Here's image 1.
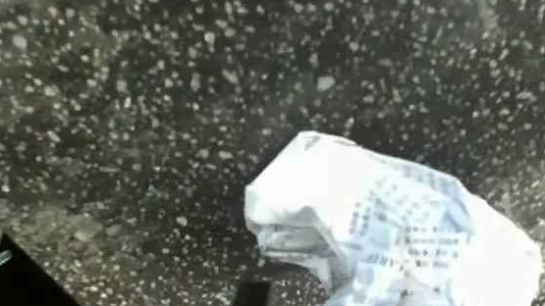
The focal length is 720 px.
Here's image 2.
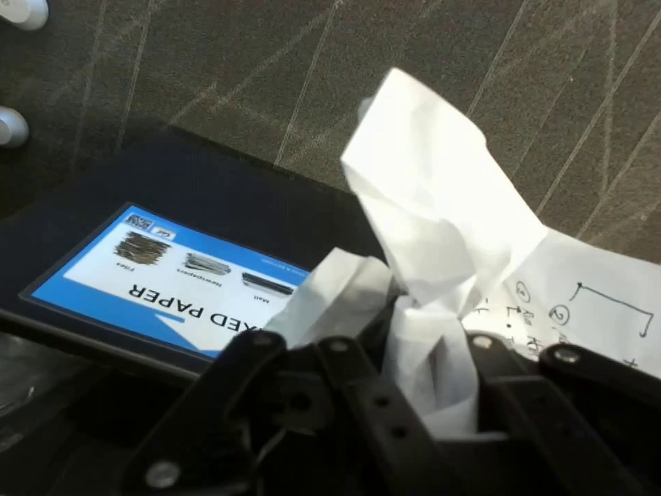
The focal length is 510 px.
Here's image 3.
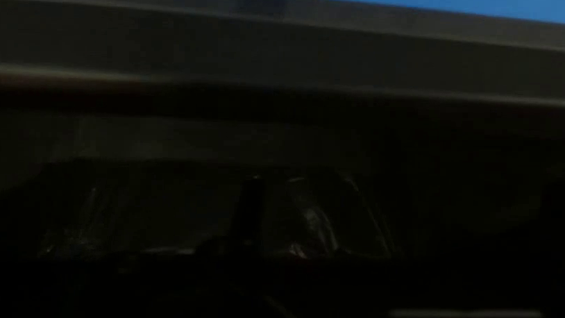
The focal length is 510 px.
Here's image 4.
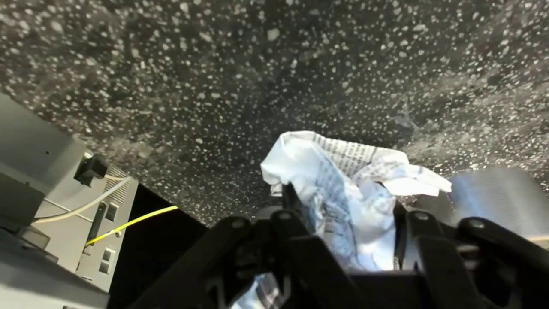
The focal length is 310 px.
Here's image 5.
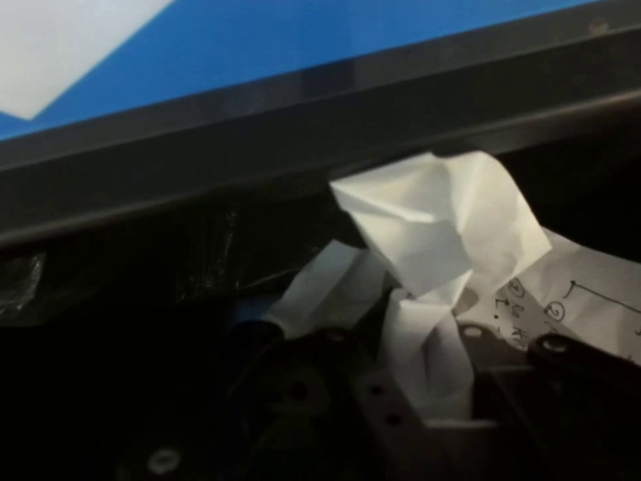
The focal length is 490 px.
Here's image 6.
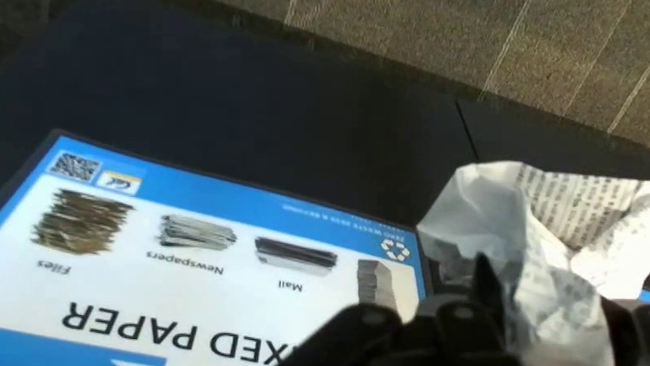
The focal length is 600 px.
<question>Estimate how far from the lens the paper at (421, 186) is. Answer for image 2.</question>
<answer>5.4 in</answer>
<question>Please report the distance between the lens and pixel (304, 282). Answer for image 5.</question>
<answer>6.0 in</answer>
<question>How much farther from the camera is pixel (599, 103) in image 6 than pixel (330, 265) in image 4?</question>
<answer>32.1 in</answer>
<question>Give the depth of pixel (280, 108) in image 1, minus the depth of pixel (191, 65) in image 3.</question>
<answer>4.0 in</answer>
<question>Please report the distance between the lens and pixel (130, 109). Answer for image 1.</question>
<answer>8.2 in</answer>
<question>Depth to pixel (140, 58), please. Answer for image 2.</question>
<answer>37.6 in</answer>
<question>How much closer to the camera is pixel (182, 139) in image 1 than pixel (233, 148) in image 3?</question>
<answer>11.2 in</answer>
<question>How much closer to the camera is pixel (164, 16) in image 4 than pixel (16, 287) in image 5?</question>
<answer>7.2 in</answer>
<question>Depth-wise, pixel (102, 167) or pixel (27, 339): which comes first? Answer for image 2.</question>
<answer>Pixel (27, 339)</answer>
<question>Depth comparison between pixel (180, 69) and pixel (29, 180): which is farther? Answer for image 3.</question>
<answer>Pixel (29, 180)</answer>
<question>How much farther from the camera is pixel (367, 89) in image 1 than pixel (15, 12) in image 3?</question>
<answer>3.8 in</answer>
